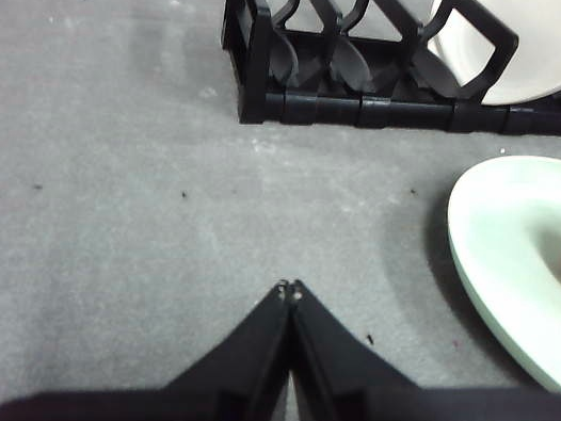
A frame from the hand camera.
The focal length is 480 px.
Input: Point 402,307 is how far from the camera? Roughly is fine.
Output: Roughly 24 centimeters.
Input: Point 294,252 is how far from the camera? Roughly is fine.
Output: Roughly 25 centimeters.
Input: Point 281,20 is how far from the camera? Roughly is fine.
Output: Roughly 39 centimeters.
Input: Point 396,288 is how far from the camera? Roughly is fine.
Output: Roughly 25 centimeters.
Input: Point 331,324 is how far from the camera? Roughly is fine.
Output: Roughly 10 centimeters.
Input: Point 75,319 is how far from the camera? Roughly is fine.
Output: Roughly 20 centimeters.
